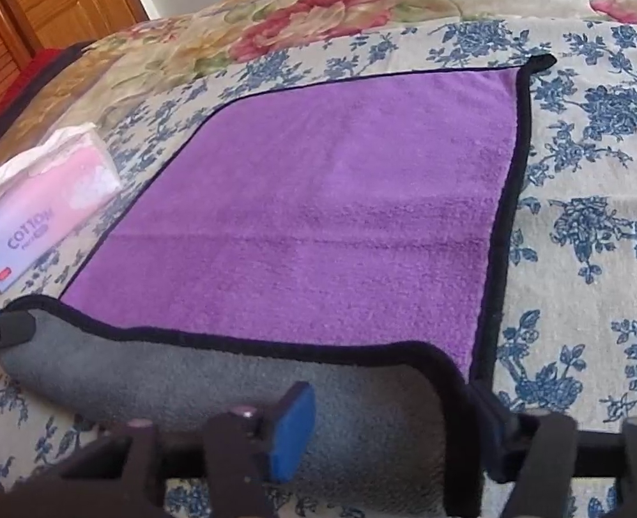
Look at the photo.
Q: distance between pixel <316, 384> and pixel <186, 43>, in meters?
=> 0.778 meters.
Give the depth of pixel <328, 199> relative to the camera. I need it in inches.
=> 10.4 inches.
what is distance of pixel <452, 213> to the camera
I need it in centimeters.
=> 21.9 centimeters.
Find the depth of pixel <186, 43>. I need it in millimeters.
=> 773 millimeters.
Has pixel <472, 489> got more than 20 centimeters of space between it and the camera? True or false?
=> False.
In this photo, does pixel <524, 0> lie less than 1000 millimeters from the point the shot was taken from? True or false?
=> True.
